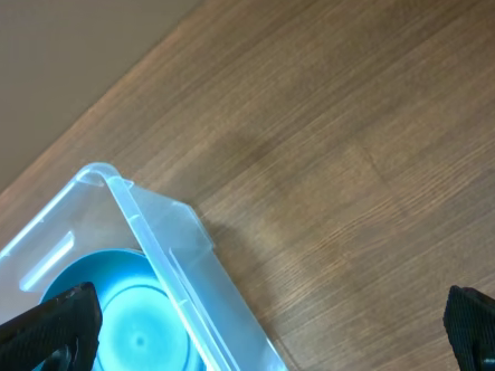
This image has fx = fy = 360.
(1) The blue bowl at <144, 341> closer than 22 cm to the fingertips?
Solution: no
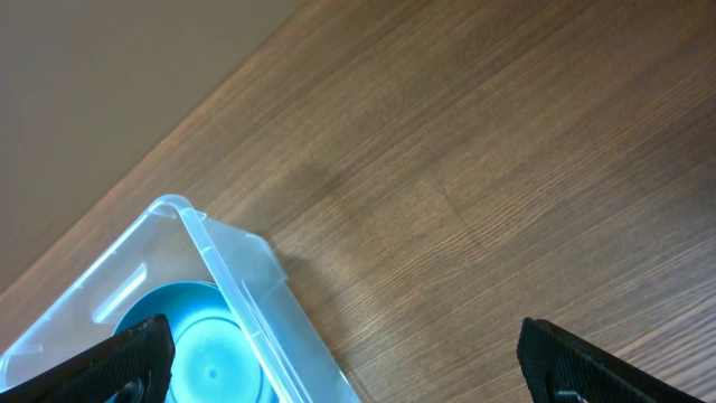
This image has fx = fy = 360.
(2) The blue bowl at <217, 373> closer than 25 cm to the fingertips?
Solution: no
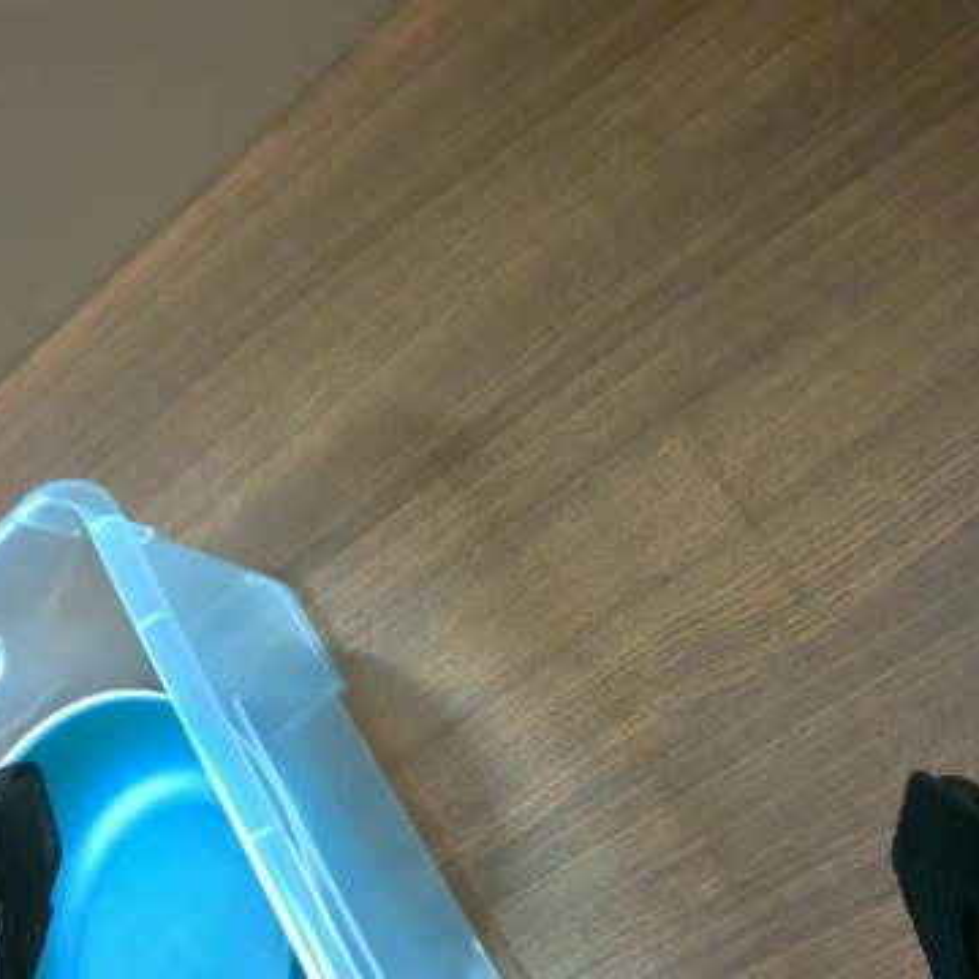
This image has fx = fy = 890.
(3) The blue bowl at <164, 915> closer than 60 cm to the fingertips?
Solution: yes
